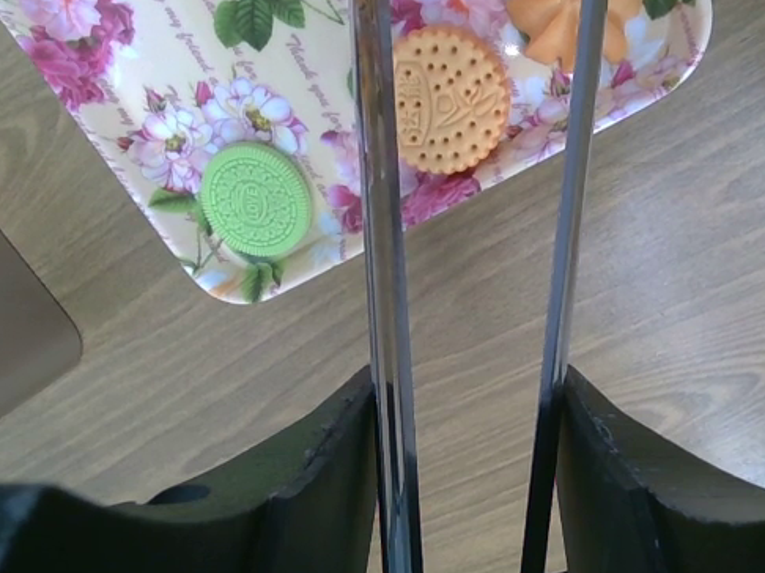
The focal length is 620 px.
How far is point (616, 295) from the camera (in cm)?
24.2
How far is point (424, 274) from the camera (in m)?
0.250
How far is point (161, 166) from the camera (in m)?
0.242
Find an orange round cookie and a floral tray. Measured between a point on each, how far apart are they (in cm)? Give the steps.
Orange round cookie: at (454, 88), depth ≈ 20.4 cm
Floral tray: at (188, 40), depth ≈ 22.0 cm
Offset in the image plane ≈ 9.9 cm
Depth offset = 22.0 - 20.4 = 1.6 cm
Straight-line distance = √(offset in the image plane² + depth offset²) = √(9.9² + 1.6²) = 10.0 cm
